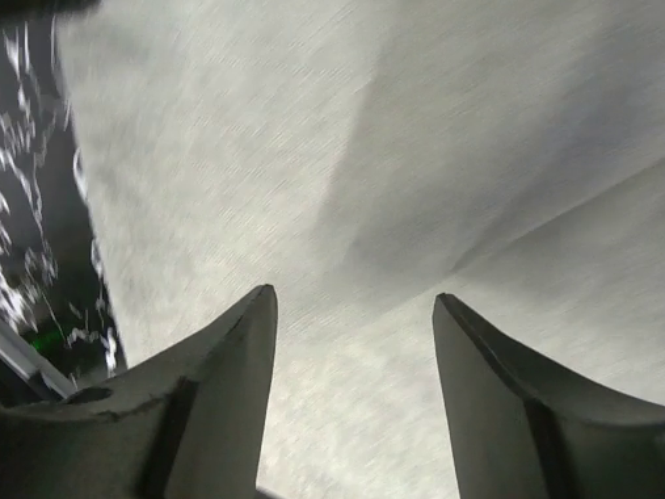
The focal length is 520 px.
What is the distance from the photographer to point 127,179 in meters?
0.23

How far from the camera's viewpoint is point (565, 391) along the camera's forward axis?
0.08 meters

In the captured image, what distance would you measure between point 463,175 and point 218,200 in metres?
0.10

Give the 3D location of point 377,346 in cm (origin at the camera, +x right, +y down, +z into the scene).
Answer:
(1.7, 3.6, 19.5)

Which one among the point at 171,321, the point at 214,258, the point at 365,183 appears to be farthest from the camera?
the point at 171,321

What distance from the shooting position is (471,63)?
0.437ft

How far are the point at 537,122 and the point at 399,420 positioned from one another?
0.428ft

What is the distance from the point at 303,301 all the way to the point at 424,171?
0.08m

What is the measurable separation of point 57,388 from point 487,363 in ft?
1.26

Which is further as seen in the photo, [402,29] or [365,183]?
[365,183]

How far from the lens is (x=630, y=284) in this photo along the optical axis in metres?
0.14

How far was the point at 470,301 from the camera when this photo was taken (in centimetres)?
16.6

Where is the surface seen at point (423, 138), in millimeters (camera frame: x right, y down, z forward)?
(27, -33, 150)

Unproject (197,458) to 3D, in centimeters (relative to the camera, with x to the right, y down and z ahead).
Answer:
(-2.2, 3.4, 8.4)

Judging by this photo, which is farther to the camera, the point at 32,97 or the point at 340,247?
the point at 32,97

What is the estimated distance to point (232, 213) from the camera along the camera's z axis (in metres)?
0.20

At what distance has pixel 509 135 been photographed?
0.14 metres

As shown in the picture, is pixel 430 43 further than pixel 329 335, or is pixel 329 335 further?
pixel 329 335

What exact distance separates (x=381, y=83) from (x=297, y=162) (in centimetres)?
4.3

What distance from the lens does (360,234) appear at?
175 millimetres

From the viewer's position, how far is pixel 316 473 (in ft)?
0.84

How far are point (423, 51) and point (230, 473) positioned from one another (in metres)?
0.11

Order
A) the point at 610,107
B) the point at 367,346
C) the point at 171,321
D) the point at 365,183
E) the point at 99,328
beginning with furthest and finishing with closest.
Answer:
the point at 99,328 > the point at 171,321 > the point at 367,346 > the point at 365,183 > the point at 610,107
